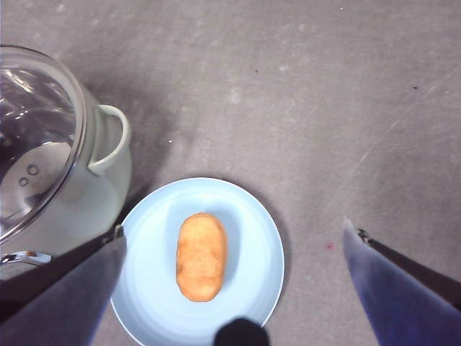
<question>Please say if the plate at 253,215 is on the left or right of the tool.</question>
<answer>right</answer>
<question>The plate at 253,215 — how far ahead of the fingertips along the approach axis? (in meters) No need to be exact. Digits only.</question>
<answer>0.24</answer>
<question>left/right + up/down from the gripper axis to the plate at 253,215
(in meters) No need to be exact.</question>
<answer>0.02 right and 0.12 down</answer>
